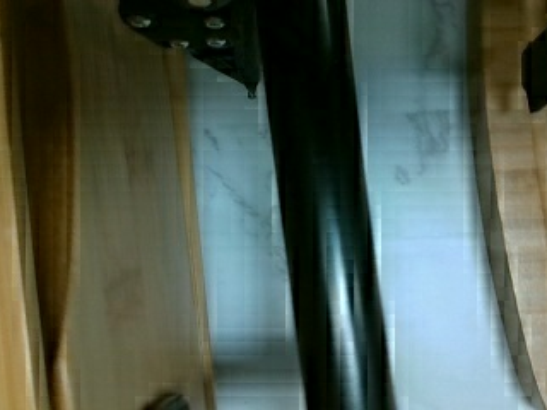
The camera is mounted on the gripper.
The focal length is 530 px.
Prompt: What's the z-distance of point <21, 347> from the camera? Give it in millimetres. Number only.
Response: 84

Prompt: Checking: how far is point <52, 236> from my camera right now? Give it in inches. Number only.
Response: 4

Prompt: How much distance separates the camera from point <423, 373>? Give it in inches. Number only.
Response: 8

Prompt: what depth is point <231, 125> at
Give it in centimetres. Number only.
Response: 21

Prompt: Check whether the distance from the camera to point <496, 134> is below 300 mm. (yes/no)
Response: Yes

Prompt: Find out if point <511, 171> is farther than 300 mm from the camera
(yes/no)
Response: No

